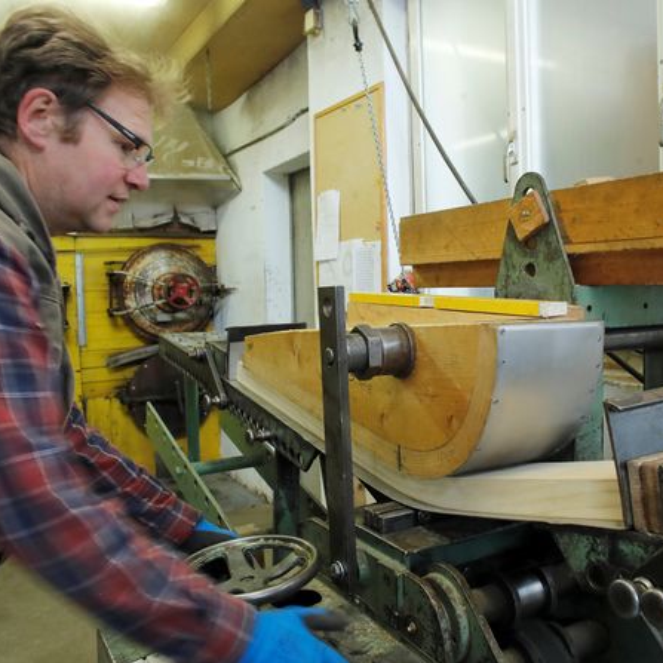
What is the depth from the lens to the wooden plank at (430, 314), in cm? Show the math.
Opposite edges: (347, 309), (536, 319)
True span across the view ≈ 29.7 cm
Span in the image = √((536 - 347)² + (319 - 309)²) = 189 px
Focal length ≈ 670 px
Depth = focal length · true span / span in the image = 670 · 29.7 / 189 = 105.3 cm
